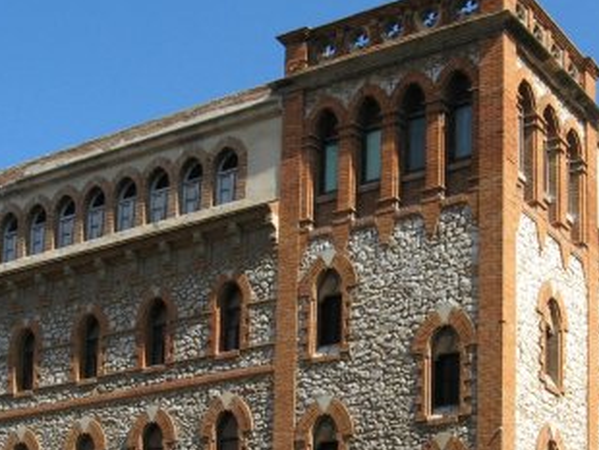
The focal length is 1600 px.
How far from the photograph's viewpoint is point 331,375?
30.3 metres

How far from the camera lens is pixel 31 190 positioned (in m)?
37.3

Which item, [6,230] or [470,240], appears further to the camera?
[6,230]

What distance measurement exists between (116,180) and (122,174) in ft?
0.69

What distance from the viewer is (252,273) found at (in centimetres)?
3230

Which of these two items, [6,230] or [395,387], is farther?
[6,230]

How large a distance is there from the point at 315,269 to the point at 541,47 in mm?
6098

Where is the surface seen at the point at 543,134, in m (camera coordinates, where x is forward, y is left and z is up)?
(31.23, -4.79, 1.78)

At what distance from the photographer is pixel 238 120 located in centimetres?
3303

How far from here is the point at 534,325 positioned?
97.1 ft

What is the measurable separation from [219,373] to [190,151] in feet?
16.3

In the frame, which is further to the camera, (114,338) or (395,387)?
(114,338)

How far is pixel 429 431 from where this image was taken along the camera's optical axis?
1131 inches

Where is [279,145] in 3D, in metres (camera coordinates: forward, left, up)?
(32.37, 0.41, 1.60)

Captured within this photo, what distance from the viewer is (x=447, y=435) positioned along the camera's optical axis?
28.4 meters

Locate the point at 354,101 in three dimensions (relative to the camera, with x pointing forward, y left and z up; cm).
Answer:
(3120, -107, 241)

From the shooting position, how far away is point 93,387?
34.7m

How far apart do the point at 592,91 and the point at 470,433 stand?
8926mm

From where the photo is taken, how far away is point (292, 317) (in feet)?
102

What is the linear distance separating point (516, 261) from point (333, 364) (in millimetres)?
4087

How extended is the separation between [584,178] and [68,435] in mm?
12368
